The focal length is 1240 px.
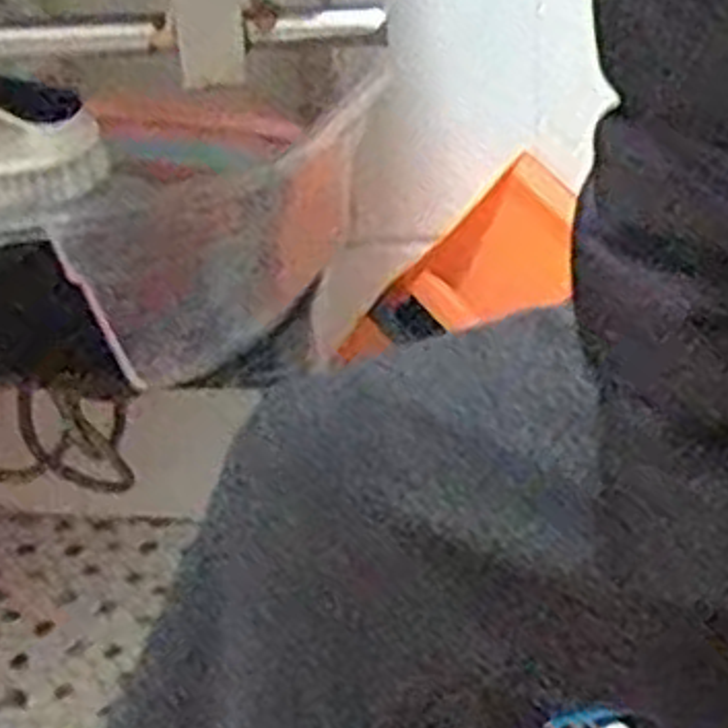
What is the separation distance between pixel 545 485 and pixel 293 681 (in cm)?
14.4

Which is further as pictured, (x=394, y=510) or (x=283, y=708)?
(x=283, y=708)

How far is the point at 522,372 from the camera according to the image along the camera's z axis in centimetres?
44.6

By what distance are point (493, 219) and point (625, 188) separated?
749 mm

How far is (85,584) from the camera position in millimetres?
1143

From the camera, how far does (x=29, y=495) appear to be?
3.986 feet

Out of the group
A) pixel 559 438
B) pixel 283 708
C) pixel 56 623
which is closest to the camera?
pixel 559 438

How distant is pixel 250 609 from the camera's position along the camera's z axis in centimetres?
49.5

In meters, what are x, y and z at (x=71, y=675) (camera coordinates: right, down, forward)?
(-0.247, 0.263, 1.038)

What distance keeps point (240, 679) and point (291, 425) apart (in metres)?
0.11

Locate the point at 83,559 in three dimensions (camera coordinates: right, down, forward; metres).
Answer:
(-0.270, 0.189, 1.186)

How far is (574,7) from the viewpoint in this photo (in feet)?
3.33

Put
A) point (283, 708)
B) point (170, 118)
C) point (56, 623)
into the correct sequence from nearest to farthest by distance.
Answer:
point (283, 708), point (170, 118), point (56, 623)

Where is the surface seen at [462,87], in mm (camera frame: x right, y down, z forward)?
(78, -219, 989)

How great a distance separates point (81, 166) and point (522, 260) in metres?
0.53

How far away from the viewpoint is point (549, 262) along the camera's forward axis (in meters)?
1.10

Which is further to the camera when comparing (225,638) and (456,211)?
(456,211)

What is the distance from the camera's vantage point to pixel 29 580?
1153 mm

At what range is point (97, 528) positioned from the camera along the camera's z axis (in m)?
1.23

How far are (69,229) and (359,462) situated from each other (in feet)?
0.78

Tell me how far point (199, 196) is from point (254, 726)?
0.30 meters

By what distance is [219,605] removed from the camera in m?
0.51

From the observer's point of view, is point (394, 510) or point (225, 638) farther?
point (225, 638)
